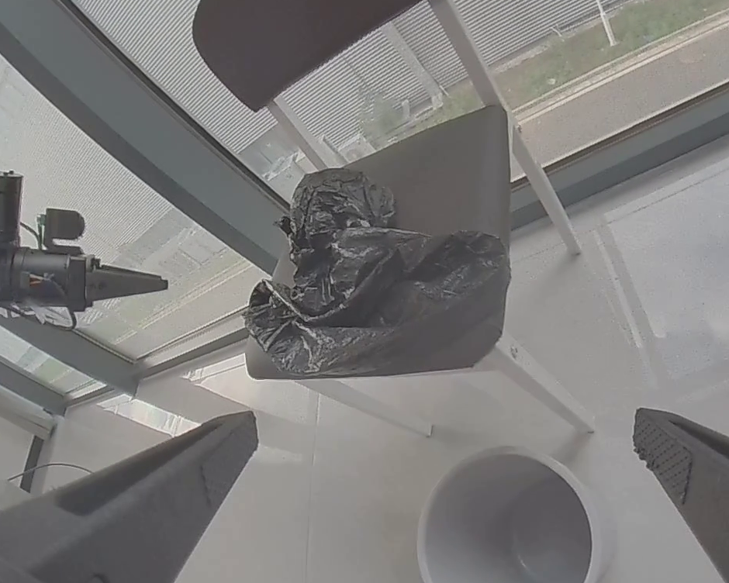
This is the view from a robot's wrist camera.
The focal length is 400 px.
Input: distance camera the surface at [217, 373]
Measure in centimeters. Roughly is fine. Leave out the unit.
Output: 148
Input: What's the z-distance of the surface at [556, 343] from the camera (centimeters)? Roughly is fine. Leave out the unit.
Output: 70
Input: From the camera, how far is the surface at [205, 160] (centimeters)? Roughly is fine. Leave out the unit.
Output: 83
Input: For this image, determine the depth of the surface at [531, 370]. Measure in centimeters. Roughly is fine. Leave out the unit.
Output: 38
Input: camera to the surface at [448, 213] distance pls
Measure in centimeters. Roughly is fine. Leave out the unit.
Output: 41
